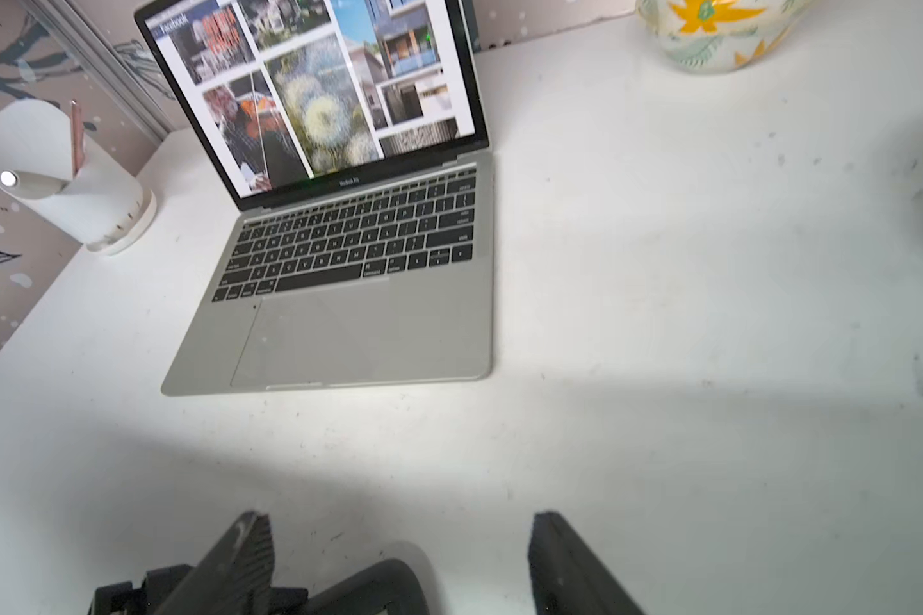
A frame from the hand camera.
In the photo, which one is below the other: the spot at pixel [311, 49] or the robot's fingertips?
The robot's fingertips
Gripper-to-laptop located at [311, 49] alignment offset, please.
Left by 8.4cm, then up by 9.4cm
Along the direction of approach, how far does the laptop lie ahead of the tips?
37.7cm
